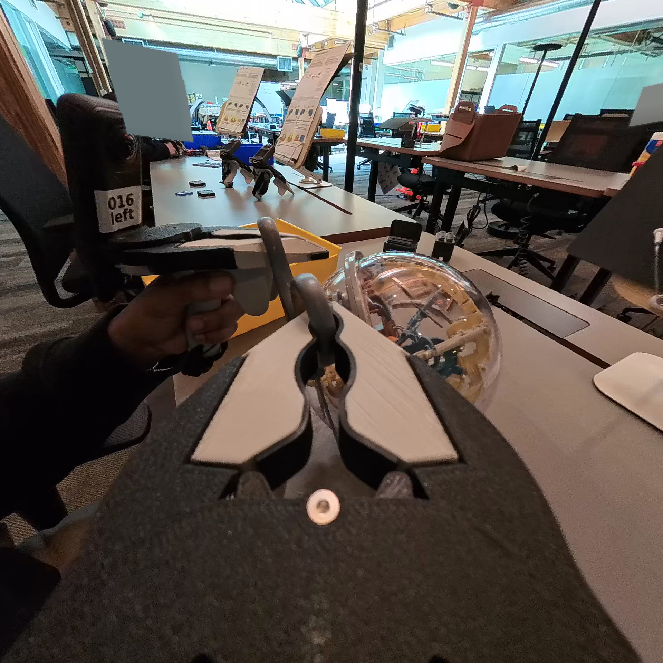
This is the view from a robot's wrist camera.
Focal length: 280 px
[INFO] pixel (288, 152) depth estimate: 121 centimetres.
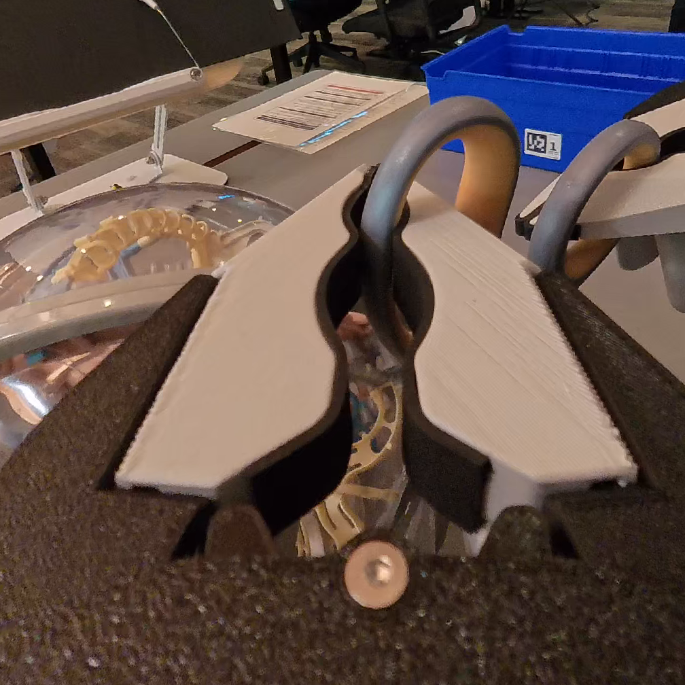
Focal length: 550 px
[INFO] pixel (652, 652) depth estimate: 5 centimetres.
